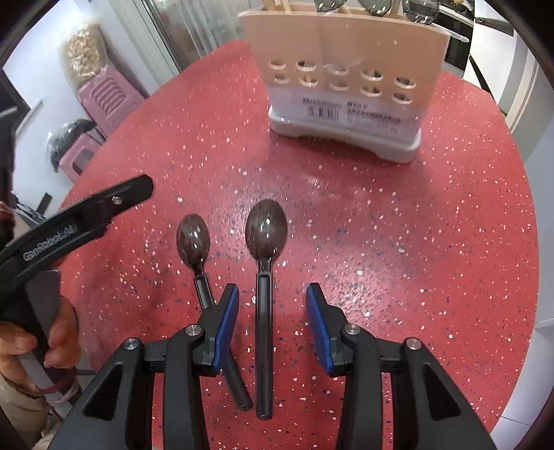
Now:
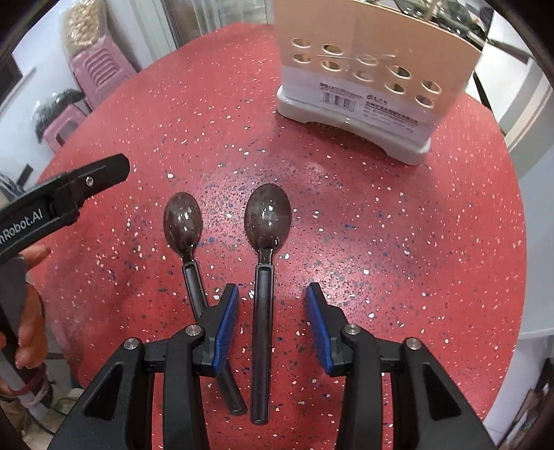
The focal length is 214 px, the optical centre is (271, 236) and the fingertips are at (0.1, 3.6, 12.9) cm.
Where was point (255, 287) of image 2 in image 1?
[257, 293]
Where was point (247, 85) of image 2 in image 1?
[243, 106]
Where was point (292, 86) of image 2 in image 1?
[278, 105]
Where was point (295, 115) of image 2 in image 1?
[287, 130]
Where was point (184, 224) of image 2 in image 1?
[194, 242]
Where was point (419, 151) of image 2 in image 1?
[409, 148]
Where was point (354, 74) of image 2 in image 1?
[331, 84]
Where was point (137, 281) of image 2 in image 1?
[156, 294]
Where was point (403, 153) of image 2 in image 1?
[393, 153]
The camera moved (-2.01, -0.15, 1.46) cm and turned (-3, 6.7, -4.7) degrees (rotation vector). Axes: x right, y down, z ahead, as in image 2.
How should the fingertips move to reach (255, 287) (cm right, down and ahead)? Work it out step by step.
In image 1: (257, 293)
Lens distortion: small
Corrected for the turn = (257, 293) rotated by (3, -6.7, 4.7) degrees = (228, 280)
Parallax in x = 228 - 255 = -27 px
Pixels from centre = 228 - 271 = -43 px
Depth = (focal length × move right - pixels from centre × move ahead) / parallax = (214 × (-2.01) - (-43) × 1.46) / (-27) = (-430.14 - (-62.78)) / (-27) = -367.36 / (-27) = 13.6 cm
Right of the camera = (x - centre x) × depth / focal length = (255 - 271) × 13.6 / 214 = -1.0 cm
Down from the camera = (y - centre y) × depth / focal length = (287 - 236) × 13.6 / 214 = 3.2 cm
Offset = (right, down, depth) - fingertips = (-1.0, 3.2, 13.6) - (0.1, 3.6, 12.9) = (-1.1, -0.4, 0.7) cm
Would the fingertips close on that exact spot? maybe
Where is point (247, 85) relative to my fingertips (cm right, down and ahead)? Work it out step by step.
In image 1: (243, 106)
Lens distortion: too large to triangulate
Depth ≈ 21.7 cm
Right of the camera ≈ -3.0 cm
Down from the camera ≈ -19.0 cm
Offset = (right, down, depth) - fingertips = (-3.0, -19.0, 21.7) - (0.1, 3.6, 12.9) = (-3.1, -22.6, 8.8) cm
Would the fingertips close on that exact spot? no
